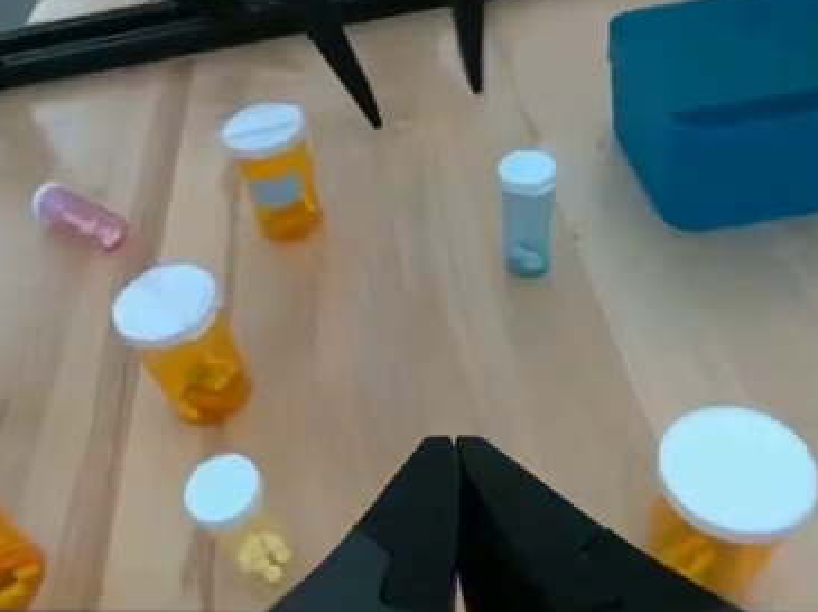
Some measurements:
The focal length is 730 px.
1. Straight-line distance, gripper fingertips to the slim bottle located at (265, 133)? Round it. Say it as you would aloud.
Thirty-one centimetres
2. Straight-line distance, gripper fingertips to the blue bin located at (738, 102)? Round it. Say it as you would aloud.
Forty-three centimetres
